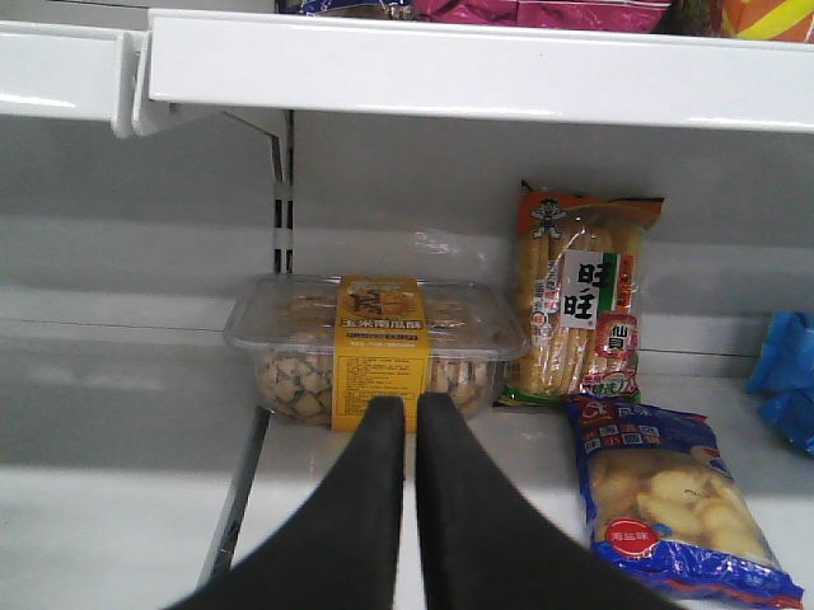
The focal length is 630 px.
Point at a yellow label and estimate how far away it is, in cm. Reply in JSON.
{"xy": [378, 345], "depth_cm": 47.4}
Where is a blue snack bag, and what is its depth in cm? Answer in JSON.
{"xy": [668, 488], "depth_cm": 41.9}
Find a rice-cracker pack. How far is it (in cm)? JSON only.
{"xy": [581, 299], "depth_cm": 55.9}
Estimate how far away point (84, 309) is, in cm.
62.4
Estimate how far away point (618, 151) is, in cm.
57.8
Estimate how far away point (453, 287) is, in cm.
59.8
